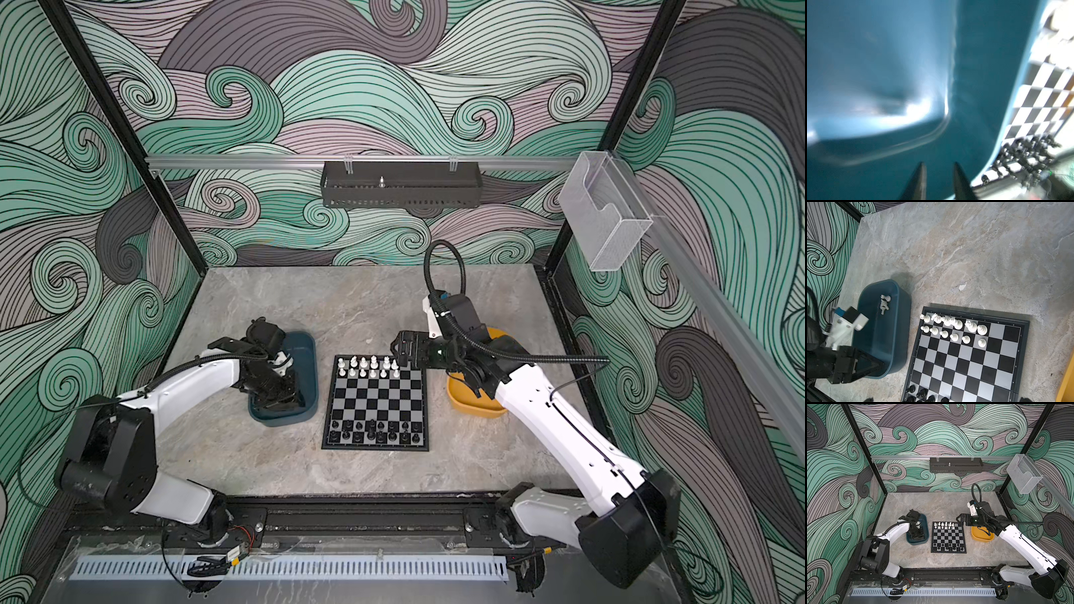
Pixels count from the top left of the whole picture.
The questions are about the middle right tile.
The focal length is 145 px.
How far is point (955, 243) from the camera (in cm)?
40.4
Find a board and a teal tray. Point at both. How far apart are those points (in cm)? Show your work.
Board: pixel (968, 364), depth ≈ 30.3 cm
Teal tray: pixel (877, 341), depth ≈ 46.3 cm
Difference across the image ≈ 26.9 cm
Depth difference = 46.3 − 30.3 = 16.0 cm
Total distance = √(difference across the image² + depth difference²) = √(26.9² + 16.0²) = 31.3 cm
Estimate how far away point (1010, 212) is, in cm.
35.0
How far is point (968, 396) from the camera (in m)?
0.29
